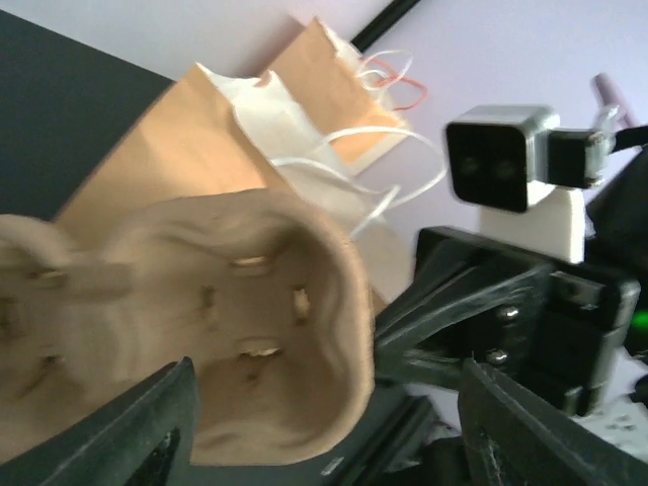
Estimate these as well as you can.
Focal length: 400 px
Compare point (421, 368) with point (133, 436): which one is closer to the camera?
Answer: point (133, 436)
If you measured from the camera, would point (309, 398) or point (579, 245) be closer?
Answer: point (309, 398)
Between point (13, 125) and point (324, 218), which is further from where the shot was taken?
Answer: point (13, 125)
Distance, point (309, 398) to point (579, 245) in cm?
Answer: 14
